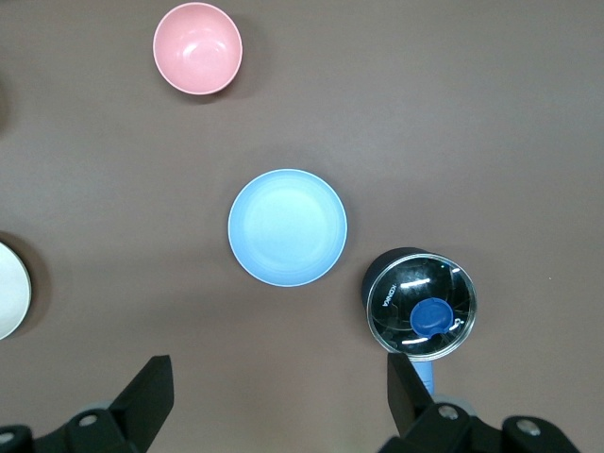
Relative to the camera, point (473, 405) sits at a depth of 672mm.
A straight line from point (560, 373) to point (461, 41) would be 617mm long.
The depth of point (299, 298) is 652mm.
